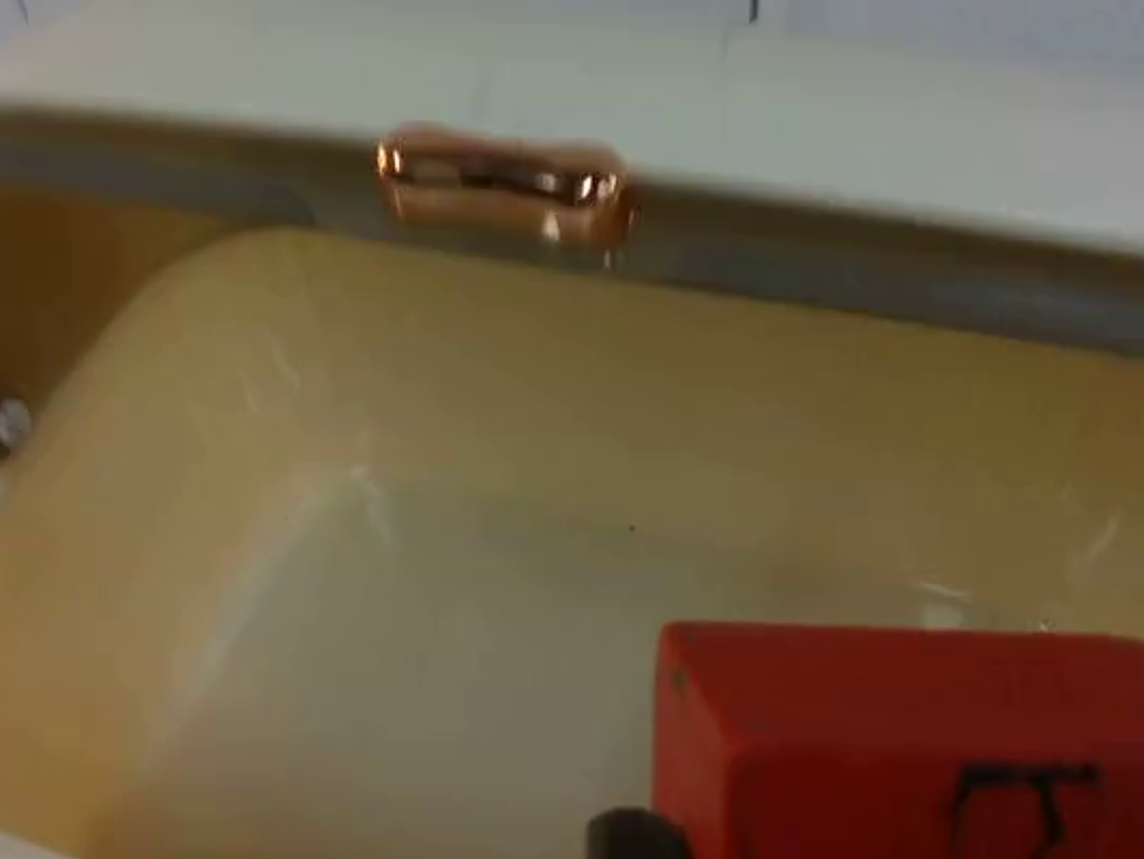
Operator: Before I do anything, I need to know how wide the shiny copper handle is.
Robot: 0.015 m
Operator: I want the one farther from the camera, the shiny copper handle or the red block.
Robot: the shiny copper handle
